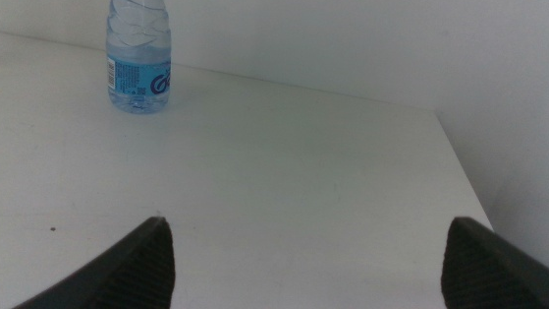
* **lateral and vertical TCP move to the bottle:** 6.2 inches to the left; 0.4 inches up
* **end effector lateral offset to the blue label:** 6.7 inches to the left
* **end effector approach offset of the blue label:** 14.6 inches
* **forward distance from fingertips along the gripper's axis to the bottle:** 14.3 inches
